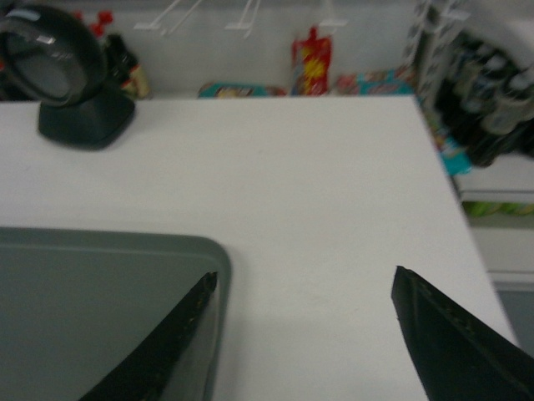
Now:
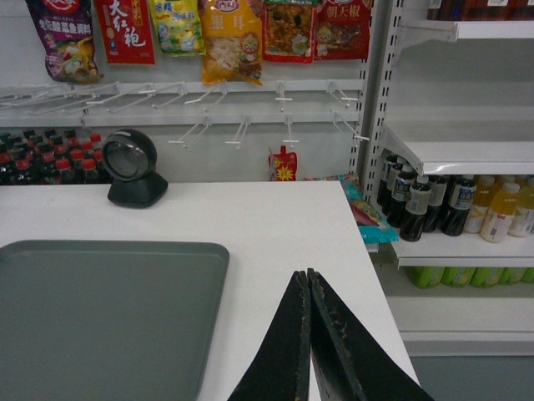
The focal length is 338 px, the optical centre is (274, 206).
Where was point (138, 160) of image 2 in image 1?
[69, 69]
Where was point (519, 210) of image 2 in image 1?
out of view
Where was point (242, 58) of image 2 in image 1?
out of view
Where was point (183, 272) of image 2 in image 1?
[154, 295]
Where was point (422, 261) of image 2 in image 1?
[492, 195]
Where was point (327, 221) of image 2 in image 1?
[399, 179]
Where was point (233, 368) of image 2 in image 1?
out of view
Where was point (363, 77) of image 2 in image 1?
out of view
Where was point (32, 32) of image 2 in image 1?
out of view
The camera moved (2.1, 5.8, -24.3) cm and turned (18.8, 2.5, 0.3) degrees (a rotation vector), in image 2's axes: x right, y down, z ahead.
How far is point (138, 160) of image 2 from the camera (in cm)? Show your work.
In image 1: (69, 69)
Lens distortion: small
Without the rotation = (69, 69) rotated by (-18.8, -2.5, -0.3) degrees = (64, 186)
Shift in x = 64 - 138 = -74 px
Pixels from centre = 64 - 274 = -210 px
Depth = (focal length · move right - pixels from centre · move ahead) / shift = (338 · 2.1 - (-210) · (-24.3)) / (-74) = (709.8 - 5103) / (-74) = -4393.2 / (-74) = 59.4 cm
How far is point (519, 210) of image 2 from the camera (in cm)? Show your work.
In image 1: out of view, so can't triangulate
Depth ≈ 98.9 cm
